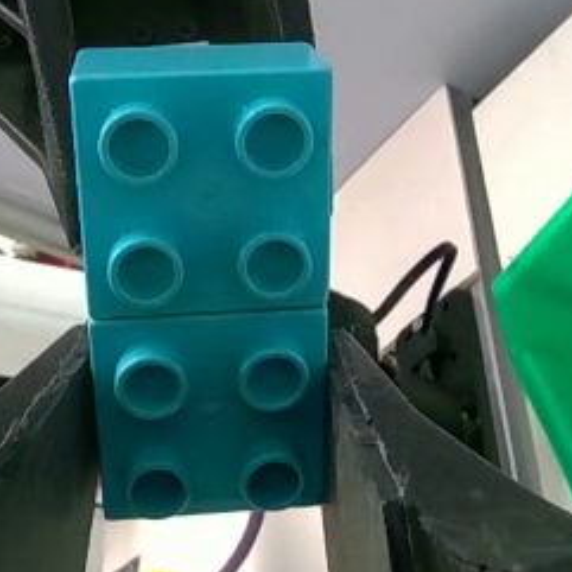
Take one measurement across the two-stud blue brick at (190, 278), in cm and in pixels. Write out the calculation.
True size: about 3.0 cm
Opposite edges: (89, 283), (326, 273)
Size in the image = sqrt((326 - 89)^2 + (283 - 273)^2) = 237 px
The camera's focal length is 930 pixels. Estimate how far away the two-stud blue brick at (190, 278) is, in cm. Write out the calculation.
Depth = focal length * true size / size in the image = 930 * 3.0 / 237 = 11.8 cm
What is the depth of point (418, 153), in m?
0.74
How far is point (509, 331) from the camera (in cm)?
48.2
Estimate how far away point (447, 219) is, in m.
0.67
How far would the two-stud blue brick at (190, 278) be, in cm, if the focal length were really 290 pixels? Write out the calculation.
Depth = focal length * true size / size in the image = 290 * 3.0 / 237 = 3.7 cm
